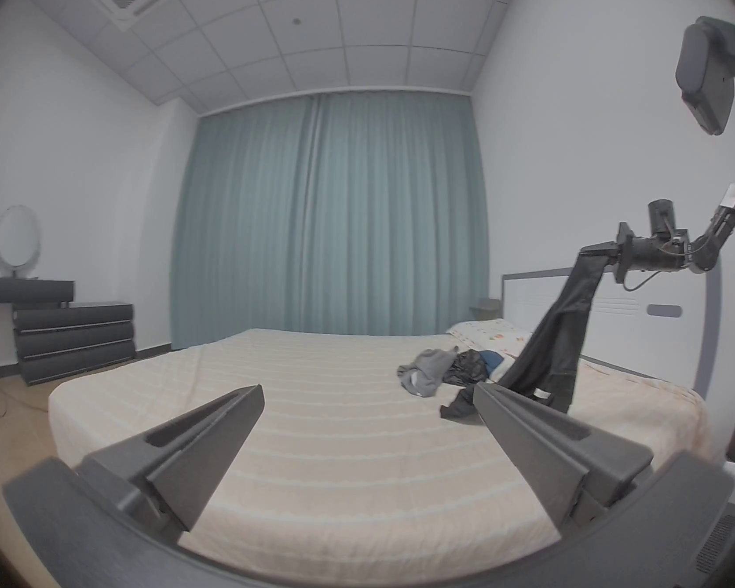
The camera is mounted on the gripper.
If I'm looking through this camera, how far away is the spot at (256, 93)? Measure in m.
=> I'd estimate 1.849 metres.
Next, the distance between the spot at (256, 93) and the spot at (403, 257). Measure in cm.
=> Roughly 249.8 centimetres in a straight line.
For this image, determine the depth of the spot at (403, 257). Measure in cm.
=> That's 193.5 centimetres.
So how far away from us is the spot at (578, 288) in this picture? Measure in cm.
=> 31.8 centimetres.
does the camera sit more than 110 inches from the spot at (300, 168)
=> No.
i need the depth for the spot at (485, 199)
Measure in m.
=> 1.893 metres or so.
